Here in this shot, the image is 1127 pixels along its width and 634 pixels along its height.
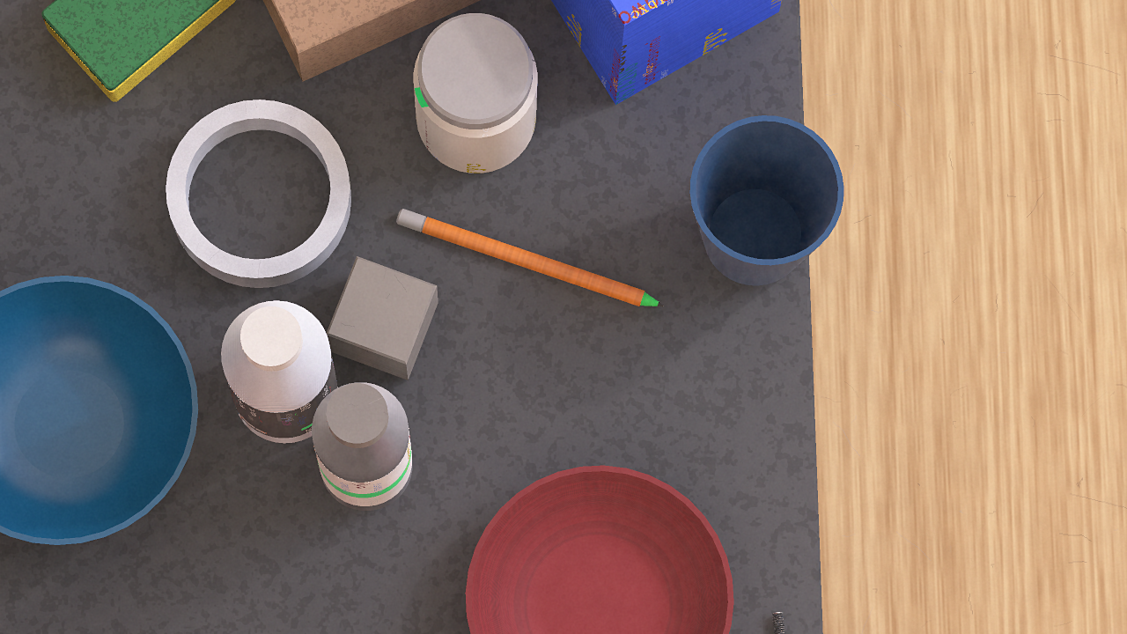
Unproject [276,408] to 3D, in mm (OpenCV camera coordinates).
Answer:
(-143, 45, 2056)

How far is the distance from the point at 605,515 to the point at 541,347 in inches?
3.83

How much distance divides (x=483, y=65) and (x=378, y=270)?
0.12m

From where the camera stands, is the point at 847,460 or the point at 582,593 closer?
the point at 582,593

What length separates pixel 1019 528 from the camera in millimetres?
2896

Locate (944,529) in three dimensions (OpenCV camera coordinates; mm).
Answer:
(268, 149, 2895)

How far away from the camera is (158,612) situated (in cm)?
213.3

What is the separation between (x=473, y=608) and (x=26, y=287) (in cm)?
28.3

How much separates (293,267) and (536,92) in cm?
15.8

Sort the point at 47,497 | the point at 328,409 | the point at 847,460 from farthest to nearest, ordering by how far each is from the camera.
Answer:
the point at 847,460 → the point at 47,497 → the point at 328,409

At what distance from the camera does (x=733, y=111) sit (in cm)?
219.4

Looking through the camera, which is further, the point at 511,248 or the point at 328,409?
the point at 511,248

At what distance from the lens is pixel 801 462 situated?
215.5cm

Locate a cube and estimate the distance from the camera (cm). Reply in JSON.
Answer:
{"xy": [382, 318], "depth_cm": 212.2}

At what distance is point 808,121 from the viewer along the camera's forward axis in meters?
2.96

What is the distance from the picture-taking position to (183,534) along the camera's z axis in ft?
7.03

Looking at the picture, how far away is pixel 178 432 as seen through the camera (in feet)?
6.97

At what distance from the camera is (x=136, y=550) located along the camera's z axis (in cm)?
213.9
